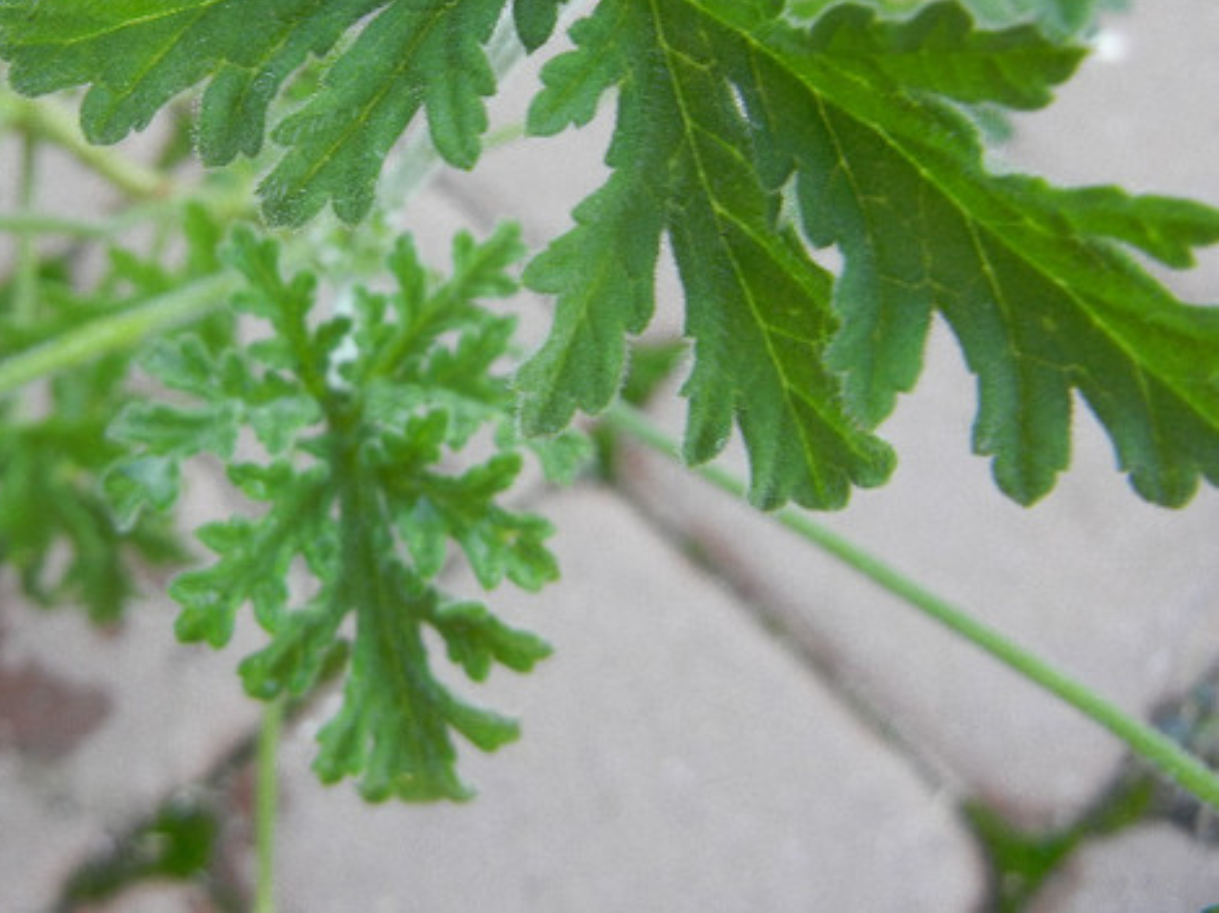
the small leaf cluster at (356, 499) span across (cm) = 4.1
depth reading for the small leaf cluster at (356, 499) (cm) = 23.2
